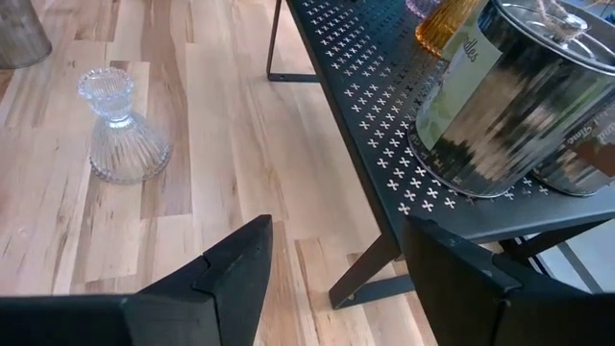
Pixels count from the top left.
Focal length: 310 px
Question: Check which of pixel 220,51 and pixel 547,88 is farther from the camera.
Options: pixel 220,51 | pixel 547,88
Answer: pixel 220,51

Question: Check which of pixel 350,326 and pixel 477,34 is farther from the camera.
Options: pixel 477,34 | pixel 350,326
Answer: pixel 350,326

Question: Check which of pixel 510,106 and pixel 7,146 is farther from the camera.
Options: pixel 510,106 | pixel 7,146
Answer: pixel 7,146

Question: How far into the scene is pixel 415,298, counting from the camera?
Options: 11.4 inches | 6.7 inches
Answer: 11.4 inches

